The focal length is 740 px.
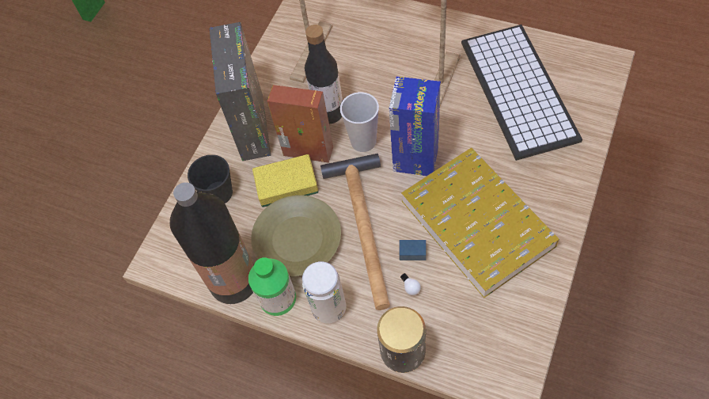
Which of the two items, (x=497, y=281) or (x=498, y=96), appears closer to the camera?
(x=497, y=281)

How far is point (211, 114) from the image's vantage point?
2576 mm

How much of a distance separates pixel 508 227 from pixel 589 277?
3.312 ft

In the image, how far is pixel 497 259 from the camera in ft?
4.07

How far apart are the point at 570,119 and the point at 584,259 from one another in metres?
0.92

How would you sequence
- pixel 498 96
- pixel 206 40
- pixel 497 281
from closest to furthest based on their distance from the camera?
pixel 497 281, pixel 498 96, pixel 206 40

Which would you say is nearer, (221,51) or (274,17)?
(221,51)

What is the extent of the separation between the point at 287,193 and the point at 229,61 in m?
0.26

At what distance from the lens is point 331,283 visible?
1.14 meters

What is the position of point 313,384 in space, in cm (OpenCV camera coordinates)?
(-11.5, 52.0, 207.5)

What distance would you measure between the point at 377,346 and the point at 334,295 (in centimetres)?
13.2

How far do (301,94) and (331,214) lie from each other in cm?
22.0

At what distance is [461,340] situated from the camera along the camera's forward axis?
47.58 inches

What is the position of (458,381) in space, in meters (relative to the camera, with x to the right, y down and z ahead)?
(0.166, 0.290, 1.176)

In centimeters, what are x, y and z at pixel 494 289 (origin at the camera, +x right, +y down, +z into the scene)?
(23.6, 15.2, 124.6)

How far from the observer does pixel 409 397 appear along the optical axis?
2.04 meters

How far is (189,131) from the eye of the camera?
2.55 m

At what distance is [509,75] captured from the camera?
144.8 centimetres

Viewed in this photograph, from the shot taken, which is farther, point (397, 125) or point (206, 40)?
point (206, 40)

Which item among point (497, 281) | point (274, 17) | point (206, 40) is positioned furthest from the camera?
point (206, 40)

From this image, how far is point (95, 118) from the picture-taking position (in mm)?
2609

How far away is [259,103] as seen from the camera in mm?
1374

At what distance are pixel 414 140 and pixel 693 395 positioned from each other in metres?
1.24
